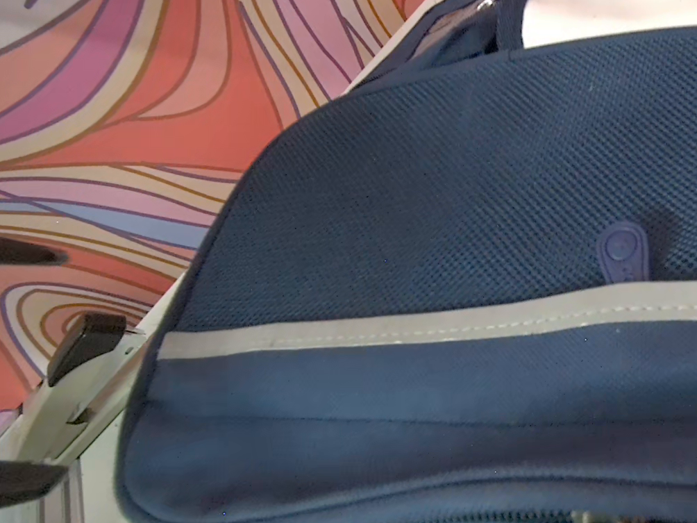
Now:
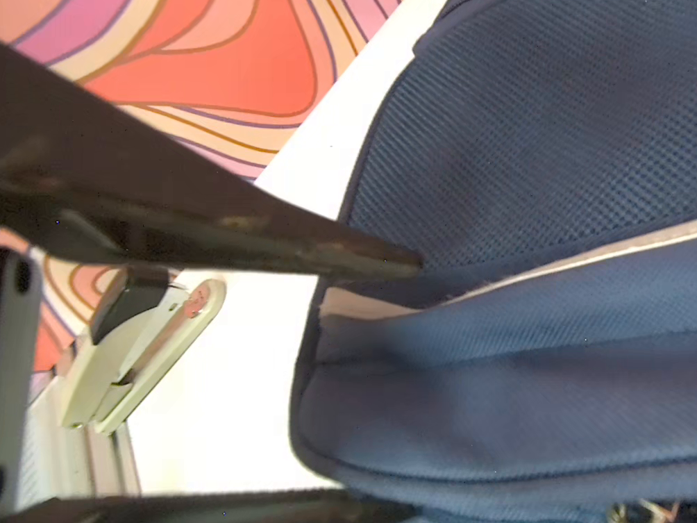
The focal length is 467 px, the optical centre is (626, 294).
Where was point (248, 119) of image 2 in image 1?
[215, 175]
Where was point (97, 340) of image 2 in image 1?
[53, 382]
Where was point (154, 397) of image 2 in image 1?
[105, 436]
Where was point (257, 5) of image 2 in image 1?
[228, 77]
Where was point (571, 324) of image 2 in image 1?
[313, 383]
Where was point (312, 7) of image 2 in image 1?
[279, 76]
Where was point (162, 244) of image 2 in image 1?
moved
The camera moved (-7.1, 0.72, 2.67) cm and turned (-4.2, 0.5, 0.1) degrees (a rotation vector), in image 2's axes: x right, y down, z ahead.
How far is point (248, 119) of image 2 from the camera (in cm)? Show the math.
In image 1: (215, 175)
Lens distortion: small, but non-square pixels can throw off triangulation
Depth by eye ≈ 46.1 cm
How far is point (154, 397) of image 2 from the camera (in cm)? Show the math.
In image 1: (105, 436)
Lens distortion: small, but non-square pixels can throw off triangulation
Depth by eye ≈ 39.4 cm
